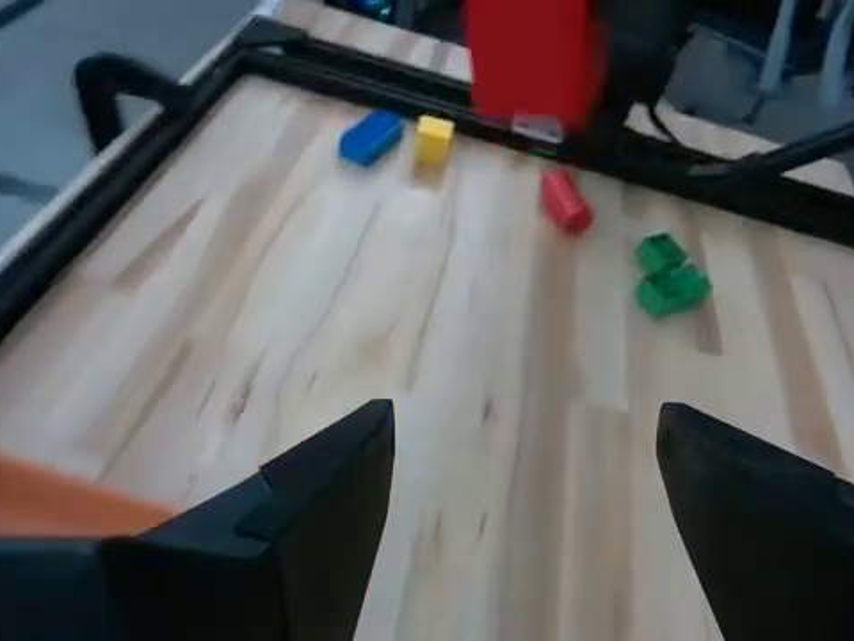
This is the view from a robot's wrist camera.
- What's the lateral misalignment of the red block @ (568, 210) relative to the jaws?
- 7.1 cm to the right
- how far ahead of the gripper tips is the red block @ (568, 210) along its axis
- approx. 42.7 cm
